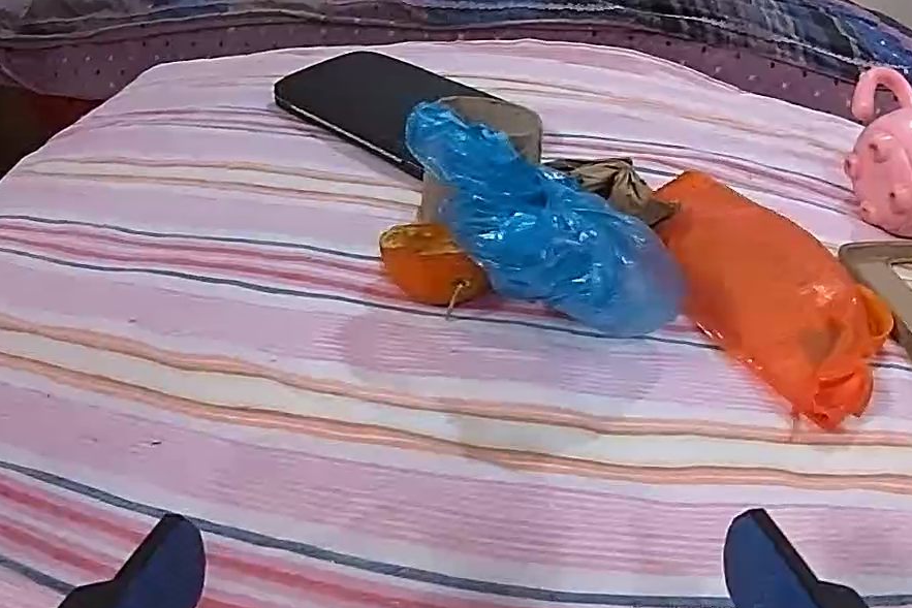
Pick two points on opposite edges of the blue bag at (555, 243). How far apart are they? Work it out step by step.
Real size: about 10.7 cm
Edges: (407, 120), (657, 329)
Apparent size = sqrt((657 - 407)^2 + (329 - 120)^2) = 326 px
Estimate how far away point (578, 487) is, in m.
0.170
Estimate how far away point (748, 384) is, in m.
0.203
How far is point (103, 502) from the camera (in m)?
0.154
